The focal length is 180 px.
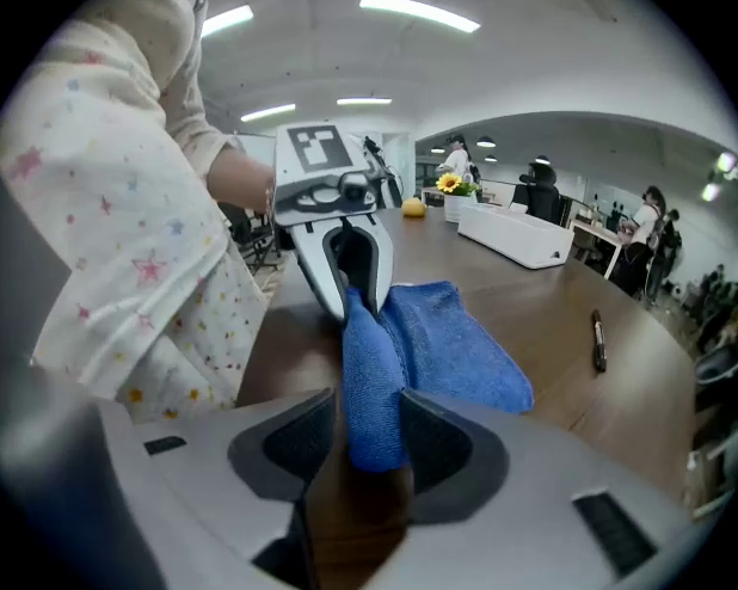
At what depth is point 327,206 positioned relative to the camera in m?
0.153

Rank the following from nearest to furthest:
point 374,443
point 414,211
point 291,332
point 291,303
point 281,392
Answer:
point 374,443 → point 281,392 → point 291,332 → point 291,303 → point 414,211

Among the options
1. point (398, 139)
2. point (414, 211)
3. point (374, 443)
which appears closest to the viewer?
point (374, 443)

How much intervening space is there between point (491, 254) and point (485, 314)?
0.777 ft

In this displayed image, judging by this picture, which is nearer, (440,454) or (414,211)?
(440,454)

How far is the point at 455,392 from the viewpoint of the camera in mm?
112

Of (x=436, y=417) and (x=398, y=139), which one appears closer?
(x=436, y=417)

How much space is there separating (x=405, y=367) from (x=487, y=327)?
120 mm

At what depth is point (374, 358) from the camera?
0.399ft

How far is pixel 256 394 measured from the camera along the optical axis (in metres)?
0.125

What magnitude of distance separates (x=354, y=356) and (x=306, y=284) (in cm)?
18.1

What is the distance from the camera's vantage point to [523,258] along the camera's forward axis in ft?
0.994

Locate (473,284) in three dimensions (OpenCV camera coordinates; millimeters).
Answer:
(161, -17, 255)

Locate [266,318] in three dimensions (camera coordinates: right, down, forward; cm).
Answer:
(-12.9, 2.9, 20.9)

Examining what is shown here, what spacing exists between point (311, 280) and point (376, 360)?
0.267ft

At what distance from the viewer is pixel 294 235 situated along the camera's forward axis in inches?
5.72

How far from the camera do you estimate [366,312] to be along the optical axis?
0.489 feet

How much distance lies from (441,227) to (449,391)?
21.76 inches

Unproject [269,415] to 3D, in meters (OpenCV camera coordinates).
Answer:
(-0.043, 0.051, 0.063)

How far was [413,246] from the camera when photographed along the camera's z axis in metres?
0.396

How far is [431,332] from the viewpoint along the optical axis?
0.147 meters

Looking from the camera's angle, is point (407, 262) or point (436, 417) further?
point (407, 262)

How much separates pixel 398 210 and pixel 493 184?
9.556 ft
